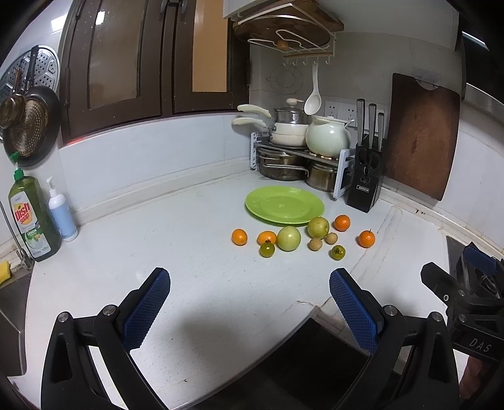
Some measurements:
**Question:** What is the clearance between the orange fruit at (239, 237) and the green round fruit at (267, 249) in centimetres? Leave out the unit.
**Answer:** 3.9

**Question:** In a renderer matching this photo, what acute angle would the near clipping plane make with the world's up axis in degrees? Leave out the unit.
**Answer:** 28

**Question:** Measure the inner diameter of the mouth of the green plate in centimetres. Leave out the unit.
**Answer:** 19.5

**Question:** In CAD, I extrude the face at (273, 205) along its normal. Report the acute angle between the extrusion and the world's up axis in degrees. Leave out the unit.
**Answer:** 2

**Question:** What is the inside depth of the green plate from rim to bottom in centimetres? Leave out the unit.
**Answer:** 1.5

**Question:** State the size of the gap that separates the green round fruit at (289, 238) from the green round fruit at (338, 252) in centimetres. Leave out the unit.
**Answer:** 6.7

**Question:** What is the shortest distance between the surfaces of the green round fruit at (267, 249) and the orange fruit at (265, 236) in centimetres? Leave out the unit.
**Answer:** 1.2

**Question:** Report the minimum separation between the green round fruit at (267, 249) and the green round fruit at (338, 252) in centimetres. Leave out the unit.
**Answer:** 11.4

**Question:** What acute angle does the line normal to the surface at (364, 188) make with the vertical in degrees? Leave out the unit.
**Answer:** 80

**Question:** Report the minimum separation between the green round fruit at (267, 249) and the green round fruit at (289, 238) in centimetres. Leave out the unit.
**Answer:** 1.4

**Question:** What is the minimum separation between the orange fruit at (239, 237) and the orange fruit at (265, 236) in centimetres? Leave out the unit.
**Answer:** 2.2

